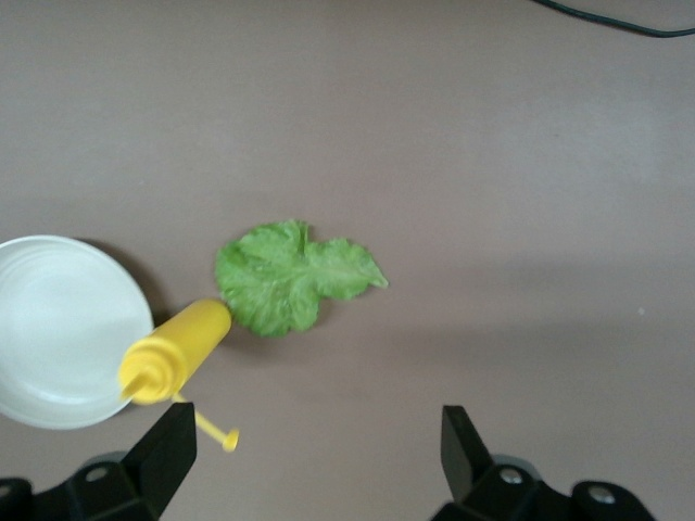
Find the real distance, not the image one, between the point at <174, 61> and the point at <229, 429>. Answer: Around 383 millimetres, point to point.
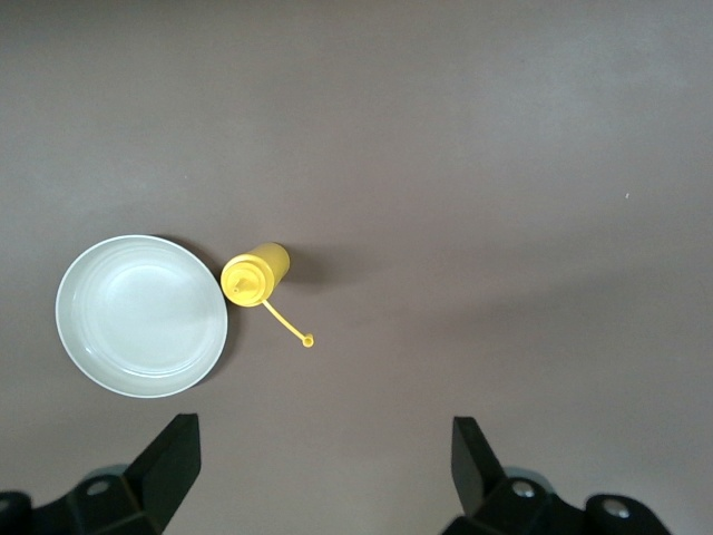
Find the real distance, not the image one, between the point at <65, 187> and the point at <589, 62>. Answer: Around 633 millimetres, point to point.
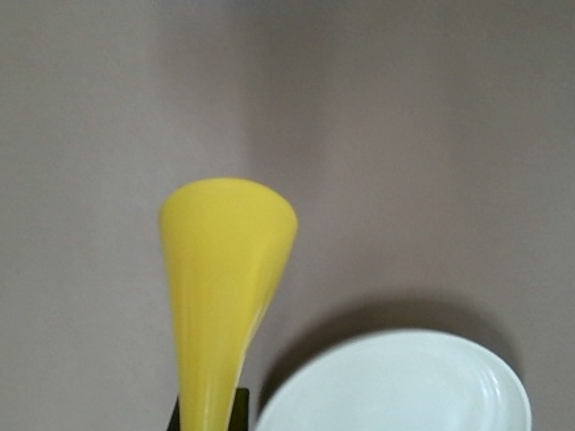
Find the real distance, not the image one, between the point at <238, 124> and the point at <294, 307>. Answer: Around 126 millimetres, point to point.
